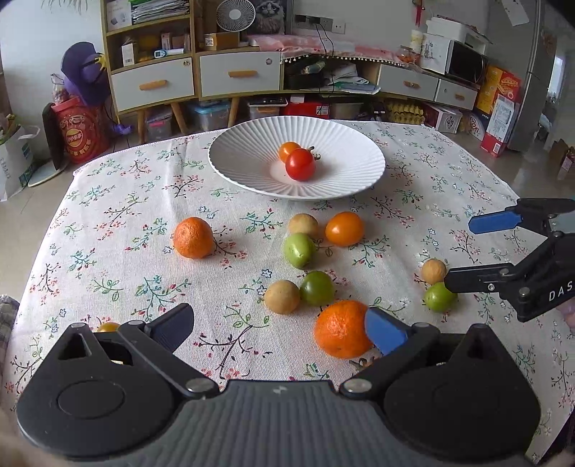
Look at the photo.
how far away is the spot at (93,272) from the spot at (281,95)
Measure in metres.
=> 1.22 metres
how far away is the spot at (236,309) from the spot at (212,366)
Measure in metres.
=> 0.05 metres
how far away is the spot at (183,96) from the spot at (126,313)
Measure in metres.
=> 1.09 metres
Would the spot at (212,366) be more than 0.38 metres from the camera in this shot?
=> no
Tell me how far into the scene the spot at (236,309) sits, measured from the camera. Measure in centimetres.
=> 20 centimetres
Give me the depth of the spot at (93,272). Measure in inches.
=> 9 inches
